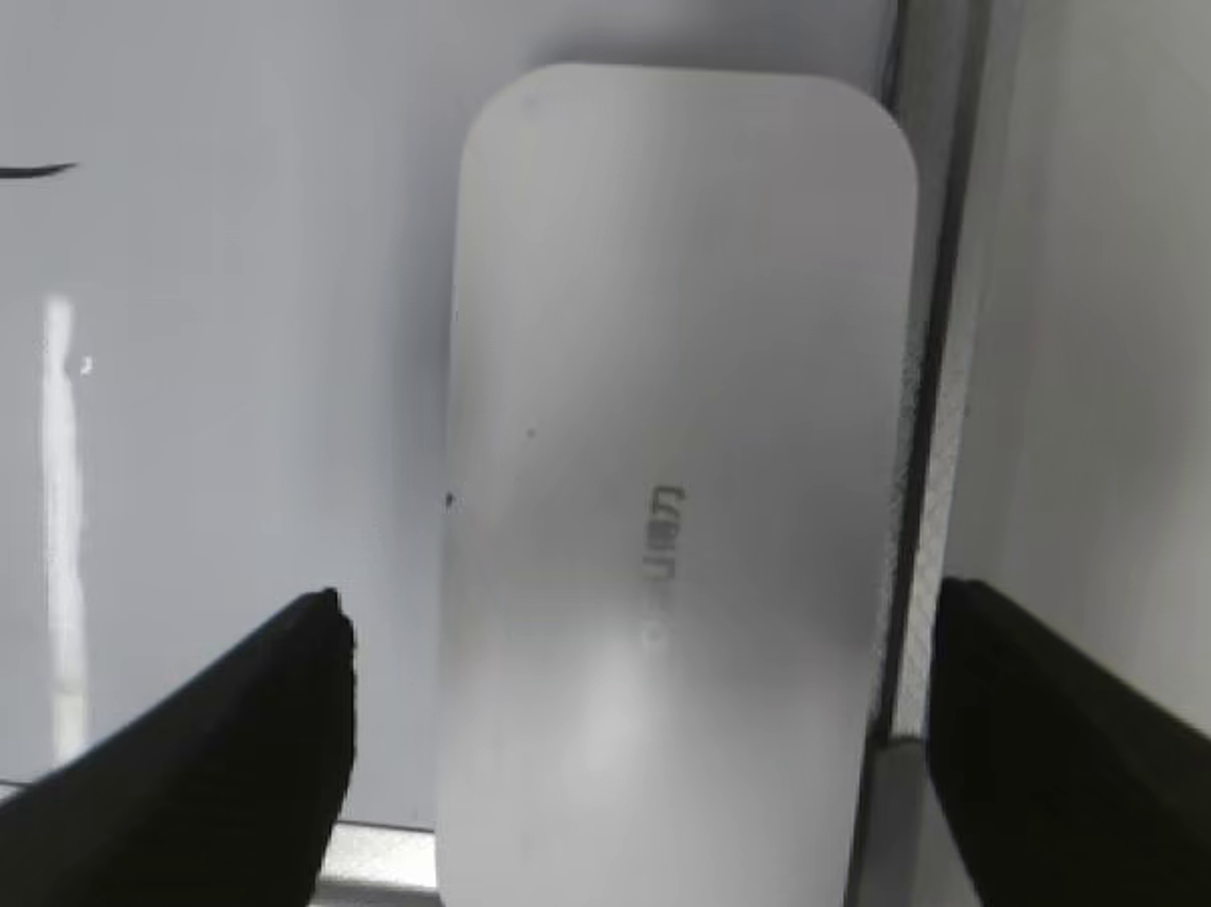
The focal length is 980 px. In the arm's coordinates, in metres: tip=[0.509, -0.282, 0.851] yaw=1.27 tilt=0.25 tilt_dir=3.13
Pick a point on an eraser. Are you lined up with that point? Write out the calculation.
Eraser: at (673, 502)
Spot straight below the gripper: (644, 603)
Error right in the image: about 0.005 m
Error up in the image: about 0.015 m
Image right, in the arm's axes = (cos(yaw), sin(yaw)) = (cos(1.27), sin(1.27)) = (0.296, 0.955)
Image up, in the arm's axes = (-sin(yaw), cos(yaw)) = (-0.955, 0.296)
Move = error right * image right + error up * image up = 0.005 * (0.296, 0.955) + 0.015 * (-0.955, 0.296) = (-0.013, 0.009) m
Target = tip + move = (0.509, -0.282) + (-0.013, 0.009) = (0.496, -0.273) m
Length of the move = sqrt((-0.013)^2 + 0.009^2) = 0.016 m
Lined up (within 0.02 m)? 0.016 < 0.02, so yes
